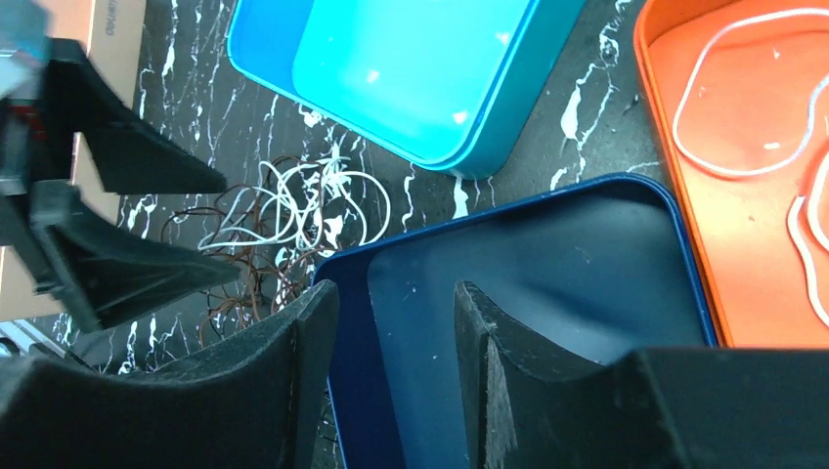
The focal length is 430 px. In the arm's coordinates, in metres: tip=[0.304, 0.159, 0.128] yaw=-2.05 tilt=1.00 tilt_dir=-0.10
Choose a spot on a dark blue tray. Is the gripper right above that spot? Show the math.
Dark blue tray: pixel (577, 256)
Where the gripper would land: (495, 271)
Offset right in the picture ≈ 0.046 m
Offset up in the picture ≈ 0.009 m
Picture right, in the arm's axes = (cos(yaw), sin(yaw)) = (cos(-2.05), sin(-2.05)) = (-0.461, -0.887)
Picture up, in the arm's axes = (-sin(yaw), cos(yaw)) = (0.887, -0.461)
Move = offset right × picture right + offset up × picture up = 0.046 × (-0.461, -0.887) + 0.009 × (0.887, -0.461) = (-0.013, -0.045) m
Goal = tip + move = (0.304, 0.159) + (-0.013, -0.045) = (0.291, 0.114) m
Length of the move = √((-0.013)² + (-0.045)²) = 0.047 m
Lined up (within 0.02 m)? 0.047 ≥ 0.02, so no
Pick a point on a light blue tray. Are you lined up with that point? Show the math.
Light blue tray: pixel (421, 70)
Where the gripper would land: (495, 271)
Offset right in the picture ≈ -0.044 m
Offset up in the picture ≈ 0.125 m
Picture right, in the arm's axes = (cos(yaw), sin(yaw)) = (cos(-2.05), sin(-2.05)) = (-0.461, -0.887)
Picture up, in the arm's axes = (-sin(yaw), cos(yaw)) = (0.887, -0.461)
Move = offset right × picture right + offset up × picture up = -0.044 × (-0.461, -0.887) + 0.125 × (0.887, -0.461) = (0.131, -0.019) m
Goal = tip + move = (0.304, 0.159) + (0.131, -0.019) = (0.435, 0.140) m
Length of the move = √(0.131² + (-0.019)²) = 0.132 m
Lined up (within 0.02 m)? 0.132 ≥ 0.02, so no
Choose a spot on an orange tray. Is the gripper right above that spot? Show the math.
Orange tray: pixel (763, 68)
Where the gripper would land: (495, 271)
Offset right in the picture ≈ 0.125 m
Offset up in the picture ≈ 0.091 m
Picture right, in the arm's axes = (cos(yaw), sin(yaw)) = (cos(-2.05), sin(-2.05)) = (-0.461, -0.887)
Picture up, in the arm's axes = (-sin(yaw), cos(yaw)) = (0.887, -0.461)
Move = offset right × picture right + offset up × picture up = 0.125 × (-0.461, -0.887) + 0.091 × (0.887, -0.461) = (0.023, -0.153) m
Goal = tip + move = (0.304, 0.159) + (0.023, -0.153) = (0.327, 0.006) m
Length of the move = √(0.023² + (-0.153)²) = 0.155 m
Lined up (within 0.02 m)? 0.155 ≥ 0.02, so no
